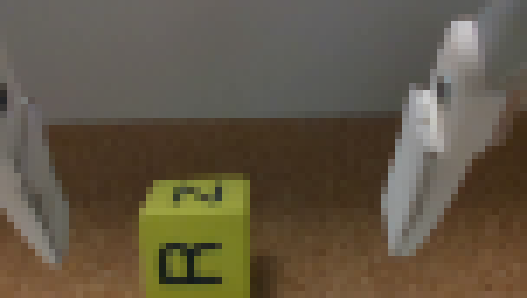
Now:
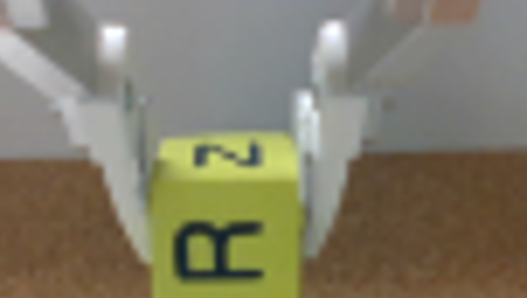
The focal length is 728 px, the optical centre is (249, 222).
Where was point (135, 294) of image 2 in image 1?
hidden
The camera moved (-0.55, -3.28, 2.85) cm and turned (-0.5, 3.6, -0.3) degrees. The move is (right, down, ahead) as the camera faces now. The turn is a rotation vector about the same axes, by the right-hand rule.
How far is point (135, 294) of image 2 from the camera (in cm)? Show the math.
Match in image 1: hidden, so can't triangulate
Depth by eye ≈ 28.1 cm
